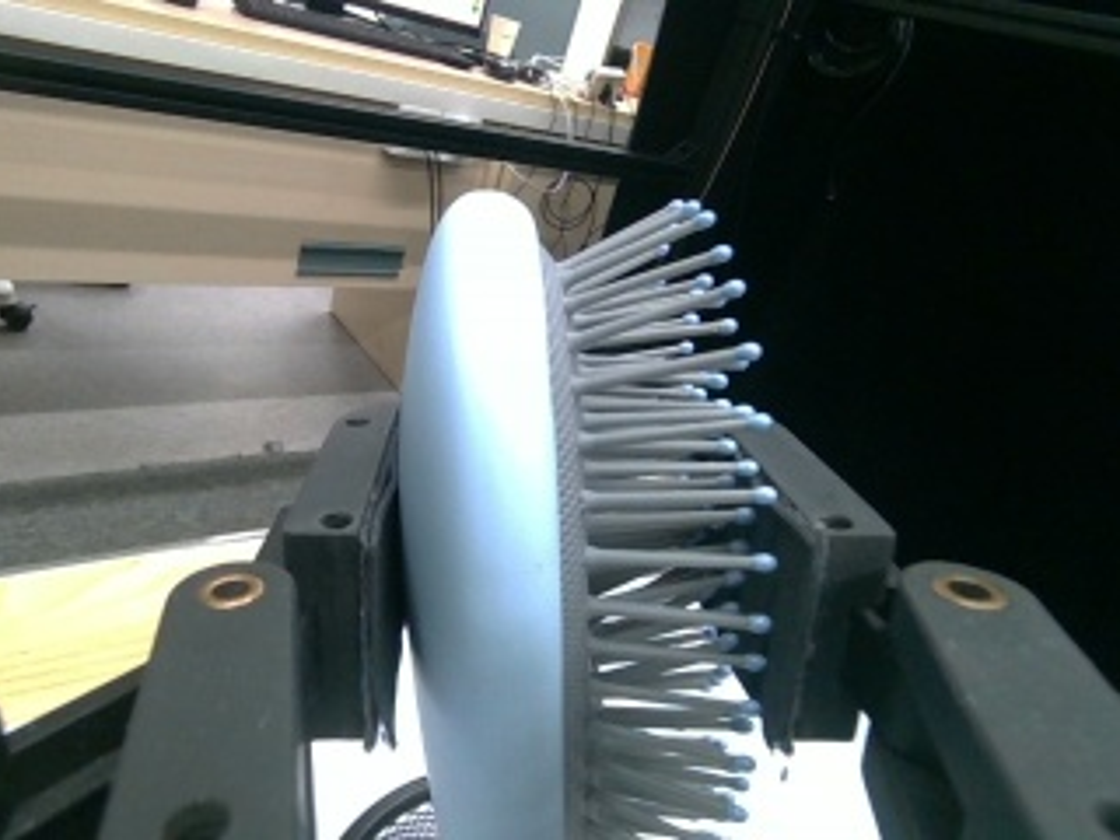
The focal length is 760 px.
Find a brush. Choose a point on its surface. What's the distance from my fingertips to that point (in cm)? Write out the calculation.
Where the fingertips would meet: pixel (538, 470), depth ≈ 11.4 cm
Brush: pixel (582, 495), depth ≈ 8.4 cm
Ahead = object depth - fingertip depth = 8.4 - 11.4 = -3.0 cm
Right of the fingertips ≈ 0.2 cm
Down from the fingertips ≈ 0.1 cm
Total distance = sqrt(ahead^2 + right^2 + down^2) = sqrt((-3.0)^2 + 0.2^2 + 0.1^2) = 3.0 cm
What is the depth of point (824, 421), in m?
1.370
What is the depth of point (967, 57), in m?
1.109
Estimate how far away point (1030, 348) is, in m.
1.080
